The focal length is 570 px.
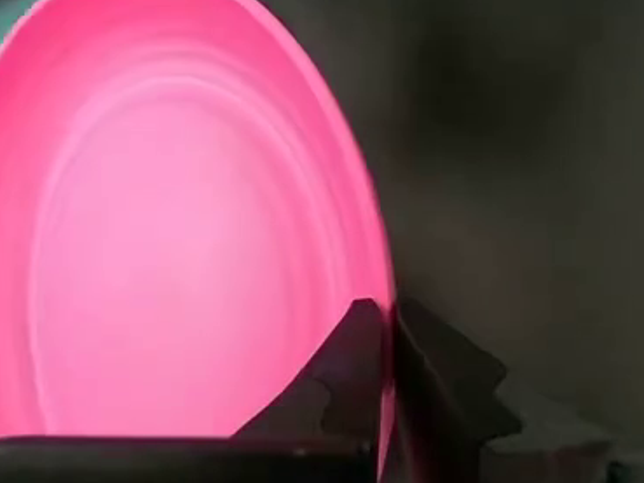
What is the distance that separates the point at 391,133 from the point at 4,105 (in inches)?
6.49

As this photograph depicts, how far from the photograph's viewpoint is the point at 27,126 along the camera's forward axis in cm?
18.9

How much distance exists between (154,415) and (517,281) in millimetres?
154

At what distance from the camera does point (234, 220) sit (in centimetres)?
15.3

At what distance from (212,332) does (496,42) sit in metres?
0.20

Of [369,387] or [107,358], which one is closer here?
[369,387]

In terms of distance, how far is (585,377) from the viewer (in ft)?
0.73

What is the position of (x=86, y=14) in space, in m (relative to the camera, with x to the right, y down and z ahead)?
(-0.069, -0.067, 0.164)

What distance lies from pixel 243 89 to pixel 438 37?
0.548 feet

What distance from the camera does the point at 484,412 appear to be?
0.06m

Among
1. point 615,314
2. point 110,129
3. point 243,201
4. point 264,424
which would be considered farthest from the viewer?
point 615,314

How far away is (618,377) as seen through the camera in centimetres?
21.9

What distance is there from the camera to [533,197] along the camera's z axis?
246 mm

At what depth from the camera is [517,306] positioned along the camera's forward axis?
23.7cm

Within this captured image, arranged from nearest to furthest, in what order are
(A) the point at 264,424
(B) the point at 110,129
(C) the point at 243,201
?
1. (A) the point at 264,424
2. (C) the point at 243,201
3. (B) the point at 110,129

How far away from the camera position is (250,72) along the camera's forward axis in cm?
14.5

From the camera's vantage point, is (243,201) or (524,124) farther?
(524,124)

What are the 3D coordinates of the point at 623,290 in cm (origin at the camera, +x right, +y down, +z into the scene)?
(12.2, 2.0, 22.7)

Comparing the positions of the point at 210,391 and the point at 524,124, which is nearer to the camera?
the point at 210,391

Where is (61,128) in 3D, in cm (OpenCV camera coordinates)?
(-8.6, -3.8, 18.6)

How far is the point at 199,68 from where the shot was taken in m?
0.15

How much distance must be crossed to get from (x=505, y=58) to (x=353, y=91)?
0.08m

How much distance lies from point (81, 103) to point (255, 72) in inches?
2.79
